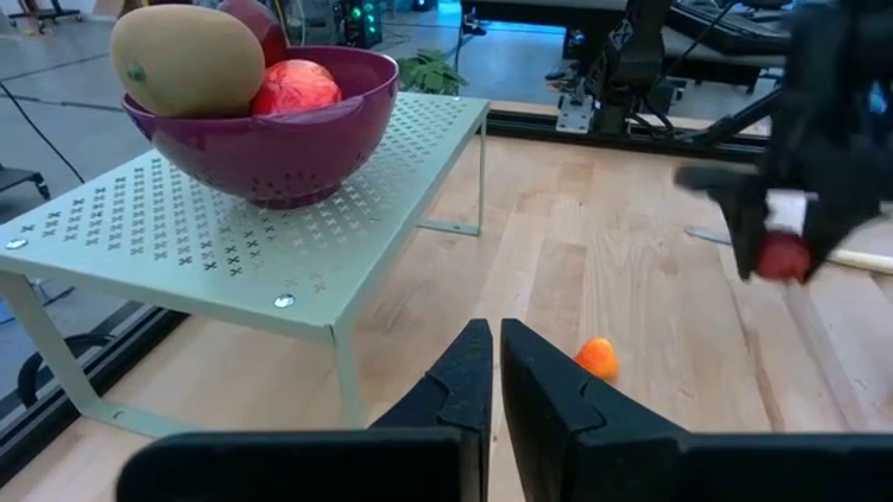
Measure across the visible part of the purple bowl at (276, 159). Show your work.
Actual size ≈ 12.0 cm
Edges: (175, 162), (396, 98)
Apparent size = √((396 − 175)² + (162 − 98)²) = 230 px
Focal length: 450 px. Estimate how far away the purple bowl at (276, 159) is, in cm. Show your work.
Distance from the camera = focal length × actual size / apparent size = 450 × 12.0 / 230 = 23.5 cm
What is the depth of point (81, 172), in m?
2.516
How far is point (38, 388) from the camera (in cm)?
124.6
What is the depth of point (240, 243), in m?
0.246
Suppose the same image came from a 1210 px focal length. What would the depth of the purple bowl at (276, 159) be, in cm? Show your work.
Distance from the camera = focal length × actual size / apparent size = 1210 × 12.0 / 230 = 63.1 cm
